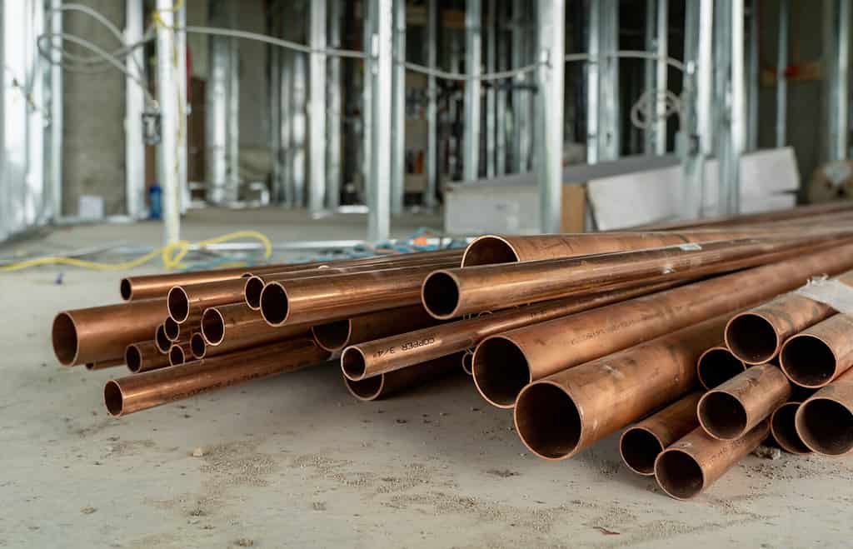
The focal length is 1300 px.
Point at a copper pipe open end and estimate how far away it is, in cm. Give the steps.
Location: (547, 420)
Endpoints: (531, 383), (565, 458)
Size in pixels = √((565 − 531)² + (458 − 383)²) = 82 px
Real size ≈ 5.4 cm
Depth = focal length × real size / size in pixels = 1300 × 5.4 / 82 = 85.6 cm
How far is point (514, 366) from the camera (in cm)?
89.8
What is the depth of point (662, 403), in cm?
88.6
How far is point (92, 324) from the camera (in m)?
0.99
